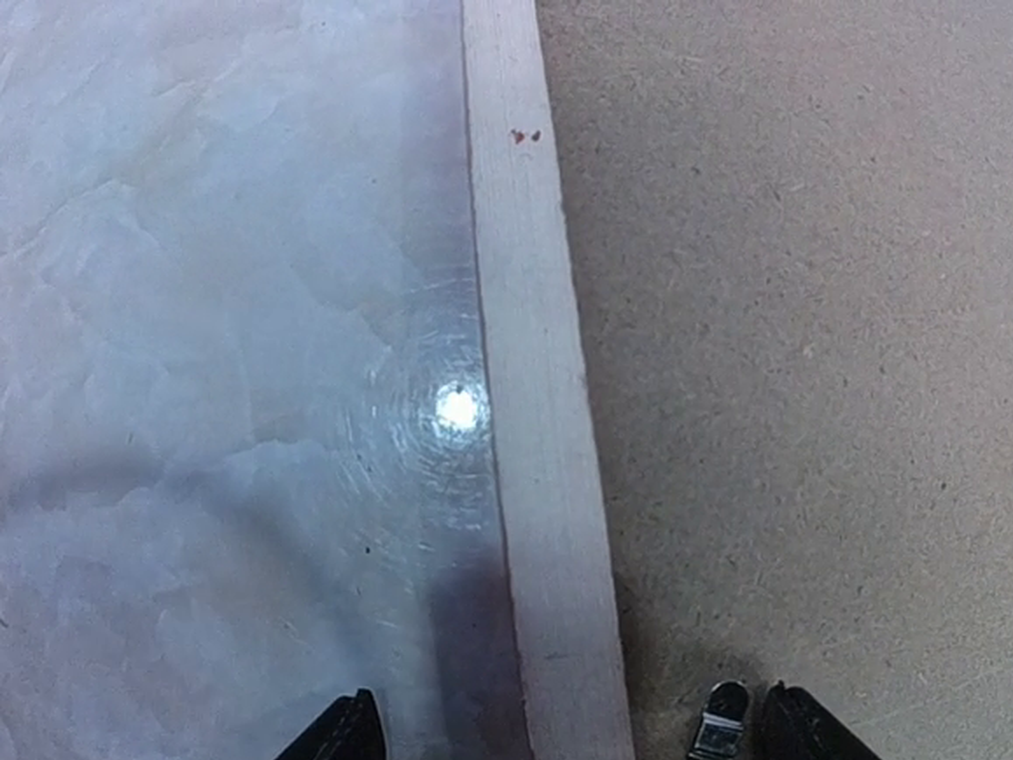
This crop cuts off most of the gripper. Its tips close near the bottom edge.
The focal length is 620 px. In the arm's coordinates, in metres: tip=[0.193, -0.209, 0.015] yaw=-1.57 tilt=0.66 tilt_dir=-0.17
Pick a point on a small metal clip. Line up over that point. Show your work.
Small metal clip: at (714, 743)
Going straight down, the gripper lands at: (564, 719)
Offset right in the picture ~ 0.026 m
Offset up in the picture ~ -0.005 m
Picture right, in the arm's axes = (cos(yaw), sin(yaw)) = (cos(-1.57), sin(-1.57)) = (0.001, -1.000)
Picture up, in the arm's axes = (-sin(yaw), cos(yaw)) = (1.000, 0.001)
Move = offset right * picture right + offset up * picture up = 0.026 * (0.001, -1.000) + (-0.005) * (1.000, 0.001) = (-0.005, -0.026) m
Goal = tip + move = (0.193, -0.209) + (-0.005, -0.026) = (0.188, -0.235) m
Distance to move = sqrt((-0.005)**2 + (-0.026)**2) = 0.026 m
Lined up before the move (within 0.02 m)? 0.026 >= 0.02, so no
